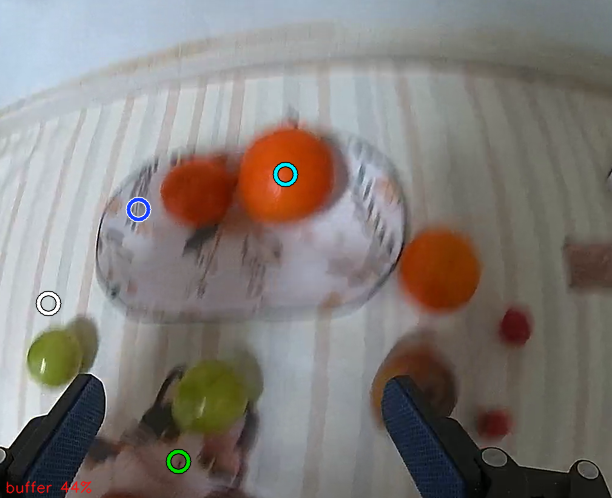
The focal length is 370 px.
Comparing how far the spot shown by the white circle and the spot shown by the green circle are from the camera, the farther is the spot shown by the white circle.
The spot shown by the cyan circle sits two hundred sixty-seven millimetres from the camera.
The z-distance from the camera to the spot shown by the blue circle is three hundred fifty millimetres.
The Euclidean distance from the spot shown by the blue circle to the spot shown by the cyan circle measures one hundred seventy-four millimetres.
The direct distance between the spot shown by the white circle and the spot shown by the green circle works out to two hundred twenty-eight millimetres.
